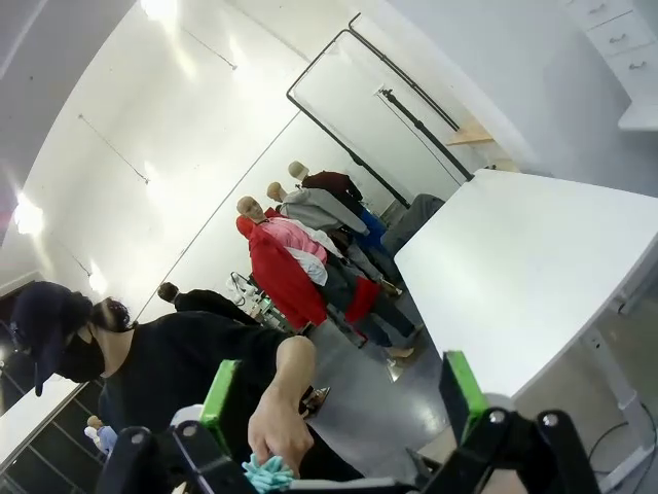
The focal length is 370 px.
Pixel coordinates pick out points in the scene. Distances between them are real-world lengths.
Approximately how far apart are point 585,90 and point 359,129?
2.466m

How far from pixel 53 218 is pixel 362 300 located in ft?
15.890

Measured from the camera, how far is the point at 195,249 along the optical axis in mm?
5737

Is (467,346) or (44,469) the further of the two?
(44,469)

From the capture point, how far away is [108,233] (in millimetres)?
5022

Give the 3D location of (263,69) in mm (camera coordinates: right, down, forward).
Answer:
(-985, -2804, 5040)

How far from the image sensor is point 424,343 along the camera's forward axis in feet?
8.457

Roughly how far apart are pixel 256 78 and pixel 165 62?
1407 mm

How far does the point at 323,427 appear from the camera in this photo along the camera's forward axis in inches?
113.62

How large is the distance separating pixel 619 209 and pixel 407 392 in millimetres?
1957

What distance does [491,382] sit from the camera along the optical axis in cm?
63.9

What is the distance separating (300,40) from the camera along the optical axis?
515.7cm

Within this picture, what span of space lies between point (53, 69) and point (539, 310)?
4.148m

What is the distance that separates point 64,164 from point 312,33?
419.1 centimetres

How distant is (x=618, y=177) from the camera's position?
1147 millimetres

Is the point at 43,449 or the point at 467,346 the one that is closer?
the point at 467,346

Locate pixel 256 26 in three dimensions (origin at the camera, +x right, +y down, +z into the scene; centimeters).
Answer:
(-108.3, -341.9, 471.9)

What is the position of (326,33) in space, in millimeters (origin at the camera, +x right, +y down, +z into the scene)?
(-44, -3460, 5059)

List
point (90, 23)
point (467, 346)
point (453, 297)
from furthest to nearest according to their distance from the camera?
point (90, 23) > point (453, 297) > point (467, 346)

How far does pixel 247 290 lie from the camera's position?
509.2 cm

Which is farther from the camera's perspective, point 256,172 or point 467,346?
point 256,172

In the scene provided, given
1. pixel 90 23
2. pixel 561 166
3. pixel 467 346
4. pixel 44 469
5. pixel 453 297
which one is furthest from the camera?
pixel 44 469

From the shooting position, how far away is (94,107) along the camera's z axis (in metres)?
4.015
